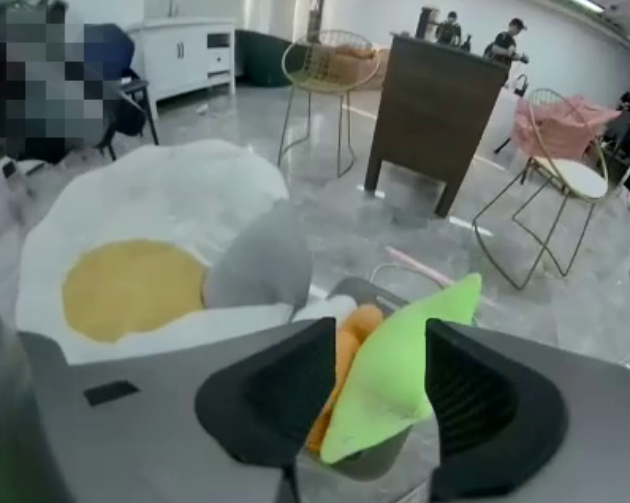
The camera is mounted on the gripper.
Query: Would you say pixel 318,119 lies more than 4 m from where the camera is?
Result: No
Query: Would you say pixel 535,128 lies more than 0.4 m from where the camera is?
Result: Yes
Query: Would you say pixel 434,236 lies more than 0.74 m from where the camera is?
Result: Yes
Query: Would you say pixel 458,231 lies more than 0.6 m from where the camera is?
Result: Yes
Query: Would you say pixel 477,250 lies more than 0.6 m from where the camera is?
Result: Yes
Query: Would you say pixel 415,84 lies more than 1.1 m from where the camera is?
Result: No
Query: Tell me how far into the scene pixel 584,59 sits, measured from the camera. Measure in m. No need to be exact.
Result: Pixel 584,59 sits about 1.51 m away.
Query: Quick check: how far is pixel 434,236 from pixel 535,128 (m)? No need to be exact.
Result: Close to 0.62 m.
